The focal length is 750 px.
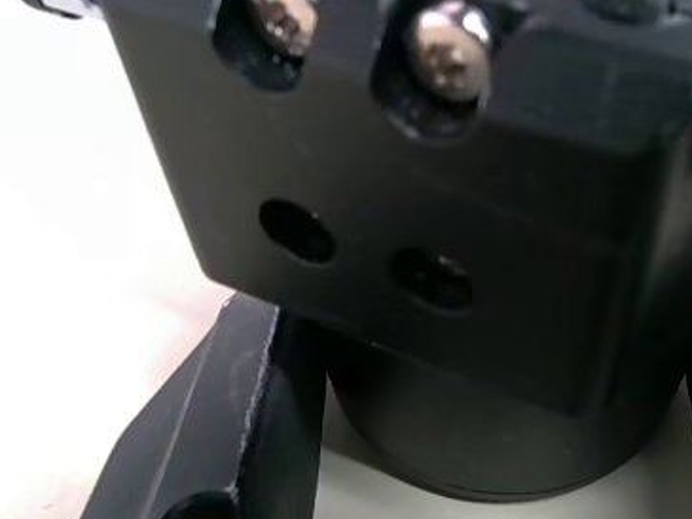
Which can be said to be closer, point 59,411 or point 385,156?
point 385,156

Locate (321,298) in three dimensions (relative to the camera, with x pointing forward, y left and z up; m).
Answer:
(0.061, 0.002, -0.003)

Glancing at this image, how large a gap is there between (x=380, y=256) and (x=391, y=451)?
3.8 cm

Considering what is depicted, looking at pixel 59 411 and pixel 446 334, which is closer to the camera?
pixel 446 334

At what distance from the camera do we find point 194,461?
0.207 ft

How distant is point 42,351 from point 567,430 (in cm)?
7.3

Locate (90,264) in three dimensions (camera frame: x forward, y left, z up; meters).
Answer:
(0.118, 0.038, -0.001)

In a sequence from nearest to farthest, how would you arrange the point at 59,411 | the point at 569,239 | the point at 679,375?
the point at 569,239, the point at 679,375, the point at 59,411

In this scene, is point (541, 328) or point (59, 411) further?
point (59, 411)

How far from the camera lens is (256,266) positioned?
0.062 metres

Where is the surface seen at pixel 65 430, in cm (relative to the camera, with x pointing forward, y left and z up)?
(10.0, 3.5, -2.2)

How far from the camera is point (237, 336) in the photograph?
74mm

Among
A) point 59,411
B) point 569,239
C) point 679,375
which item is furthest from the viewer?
point 59,411

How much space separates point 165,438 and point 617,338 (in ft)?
0.126

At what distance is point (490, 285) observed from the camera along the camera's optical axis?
0.170 ft

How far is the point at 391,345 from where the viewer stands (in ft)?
0.201

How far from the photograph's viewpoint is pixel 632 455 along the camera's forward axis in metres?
0.086

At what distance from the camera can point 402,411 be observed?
0.077 metres

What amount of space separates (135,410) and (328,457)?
0.027 meters

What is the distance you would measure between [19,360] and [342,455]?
0.048m

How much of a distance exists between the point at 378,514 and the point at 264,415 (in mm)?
29

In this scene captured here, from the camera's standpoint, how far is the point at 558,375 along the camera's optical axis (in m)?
0.055

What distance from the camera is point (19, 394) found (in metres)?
0.105
